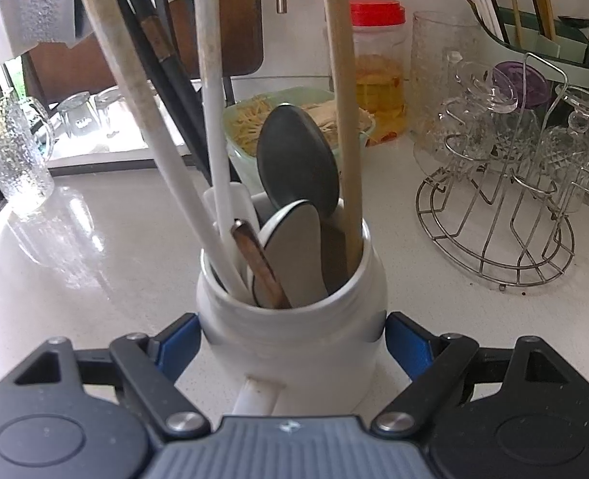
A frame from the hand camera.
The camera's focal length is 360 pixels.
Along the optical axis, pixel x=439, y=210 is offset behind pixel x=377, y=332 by 18.7cm.
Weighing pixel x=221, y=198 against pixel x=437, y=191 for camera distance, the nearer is pixel x=221, y=198.
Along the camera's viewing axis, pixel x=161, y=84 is 10.2cm out.
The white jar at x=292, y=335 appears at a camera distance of 10.7cm.
